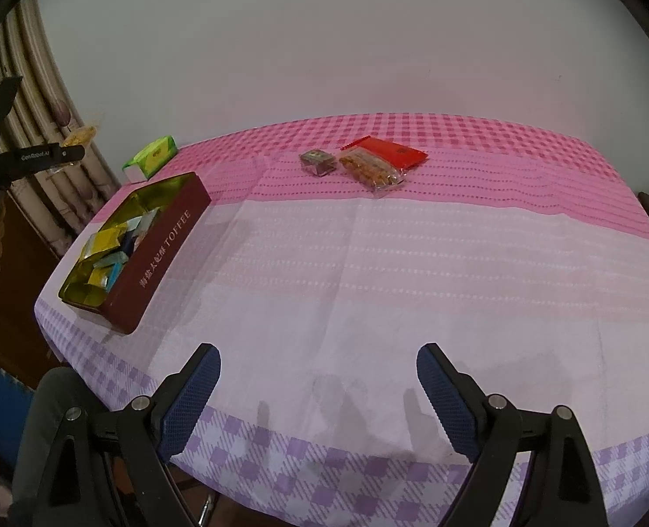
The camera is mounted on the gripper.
Q: Depth estimate for pixel column 482, row 335, please. Measure in centimeters. Number only.
A: 16.4
Q: Depth estimate for pixel column 326, row 306, please. Measure in centimeters. Number only.
A: 21.0
Q: Depth estimate for the maroon tin @ column 153, row 255, please. Measure in centimeters. Number only.
A: 26.9
Q: Depth estimate for pixel column 413, row 283, please. Measure in centimeters. Number only.
A: 20.7
Q: Depth estimate for pixel column 99, row 273, please. Measure in centimeters. Number only.
A: 27.8
Q: Depth estimate for pixel column 519, row 386, please. Measure in centimeters. Number only.
A: 13.2
Q: Say the depth of pixel column 307, row 459. Measure in centimeters. Number only.
A: 13.6
Q: Guess how far pixel column 168, row 362 is from the lens. Measure in centimeters. Number only.
A: 20.2
